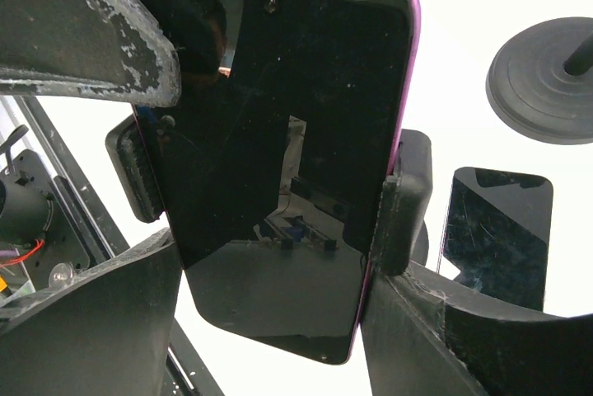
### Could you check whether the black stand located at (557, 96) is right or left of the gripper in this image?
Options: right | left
right

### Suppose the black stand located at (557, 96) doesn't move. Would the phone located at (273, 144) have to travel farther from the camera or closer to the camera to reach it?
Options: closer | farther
farther

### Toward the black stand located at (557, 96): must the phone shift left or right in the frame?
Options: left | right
right

